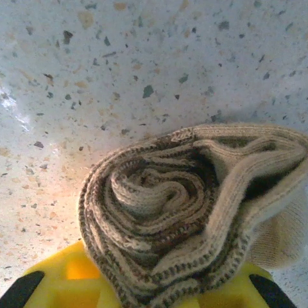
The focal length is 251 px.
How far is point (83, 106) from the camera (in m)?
0.08
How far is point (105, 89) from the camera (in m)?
0.08
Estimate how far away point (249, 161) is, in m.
0.07
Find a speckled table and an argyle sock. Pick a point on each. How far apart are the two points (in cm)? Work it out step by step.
Speckled table: pixel (129, 64), depth ~ 7.3 cm
Argyle sock: pixel (180, 205), depth ~ 7.9 cm
Gap in the image plane ~ 4.5 cm
Depth gap = 7.9 - 7.3 = 0.6 cm
Total distance = sqrt(gap in the image plane**2 + depth gap**2) = sqrt(4.5**2 + 0.6**2) = 4.5 cm
